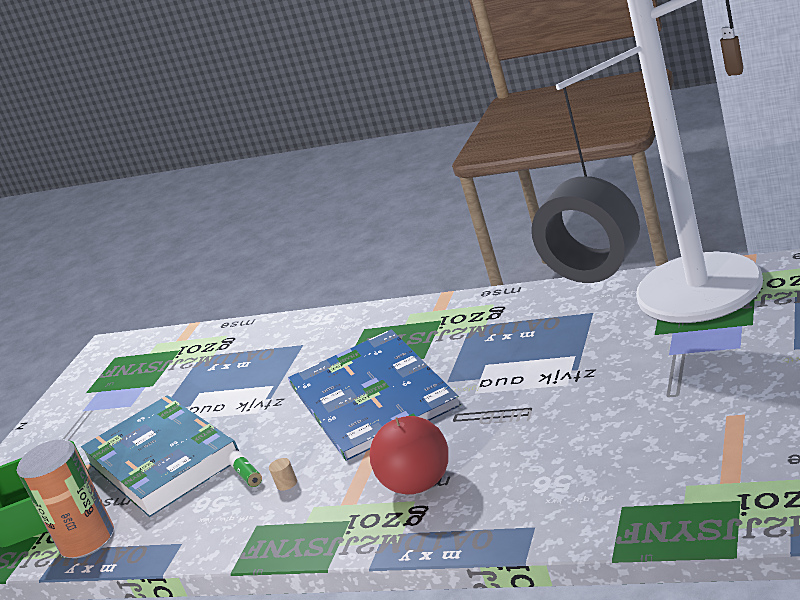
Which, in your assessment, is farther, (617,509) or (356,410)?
(356,410)

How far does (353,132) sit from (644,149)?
2.029 m

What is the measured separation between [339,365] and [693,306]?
443 millimetres

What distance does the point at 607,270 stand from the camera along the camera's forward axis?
1.377m

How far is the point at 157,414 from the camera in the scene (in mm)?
1578

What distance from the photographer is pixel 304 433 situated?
1.489 metres

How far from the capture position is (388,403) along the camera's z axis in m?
1.468

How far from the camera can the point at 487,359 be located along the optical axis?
151.6cm

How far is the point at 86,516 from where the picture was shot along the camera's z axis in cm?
137.7

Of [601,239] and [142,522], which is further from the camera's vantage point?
[601,239]

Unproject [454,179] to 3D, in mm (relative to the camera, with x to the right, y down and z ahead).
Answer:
(169, -374, 3885)

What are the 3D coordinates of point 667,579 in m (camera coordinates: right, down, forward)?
(0.242, 0.253, 1.133)

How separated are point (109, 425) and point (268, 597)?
817mm

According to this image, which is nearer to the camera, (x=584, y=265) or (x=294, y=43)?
(x=584, y=265)

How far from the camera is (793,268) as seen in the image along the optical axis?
4.903 feet

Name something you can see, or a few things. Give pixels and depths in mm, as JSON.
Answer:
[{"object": "cylinder", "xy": [283, 474], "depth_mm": 1386}, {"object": "can", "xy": [65, 498], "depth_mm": 1358}]

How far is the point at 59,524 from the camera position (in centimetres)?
137.0

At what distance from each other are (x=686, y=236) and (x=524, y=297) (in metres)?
0.247
